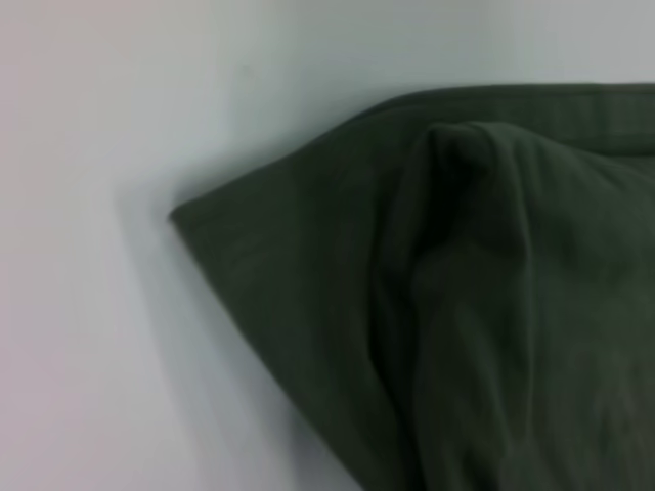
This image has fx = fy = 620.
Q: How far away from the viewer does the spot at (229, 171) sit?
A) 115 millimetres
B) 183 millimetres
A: B)
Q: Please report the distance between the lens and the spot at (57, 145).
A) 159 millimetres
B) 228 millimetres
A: A)
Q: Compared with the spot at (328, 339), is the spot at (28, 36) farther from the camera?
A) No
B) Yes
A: A)
